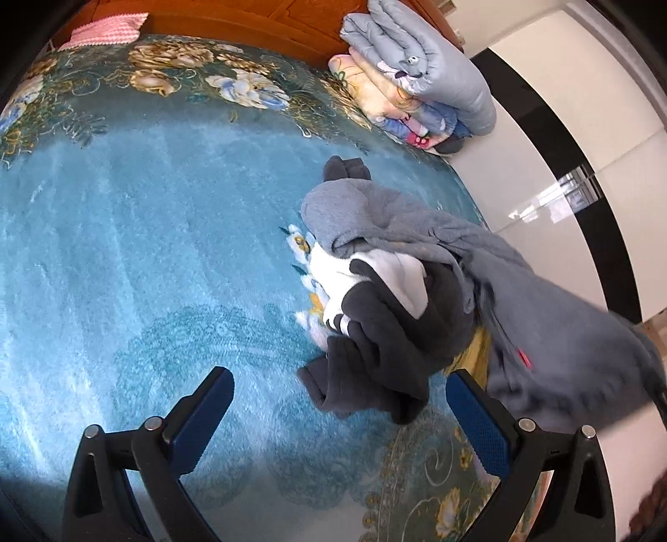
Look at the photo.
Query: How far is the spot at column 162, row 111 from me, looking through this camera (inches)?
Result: The camera is 9.4in from the spot at column 162, row 111.
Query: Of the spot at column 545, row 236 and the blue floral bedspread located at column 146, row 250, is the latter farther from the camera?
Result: No.
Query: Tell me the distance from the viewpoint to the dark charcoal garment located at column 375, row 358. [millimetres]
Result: That's 214mm.
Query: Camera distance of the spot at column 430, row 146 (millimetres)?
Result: Roughly 953mm from the viewpoint.
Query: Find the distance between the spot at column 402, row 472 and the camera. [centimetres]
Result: It's 24.7cm away.
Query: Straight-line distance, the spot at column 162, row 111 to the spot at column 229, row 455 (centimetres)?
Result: approx 43.9cm
